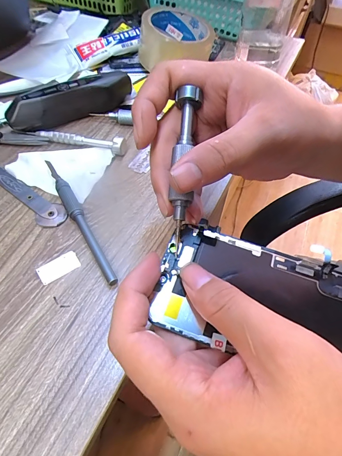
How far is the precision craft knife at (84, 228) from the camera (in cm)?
25.6
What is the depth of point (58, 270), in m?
0.229
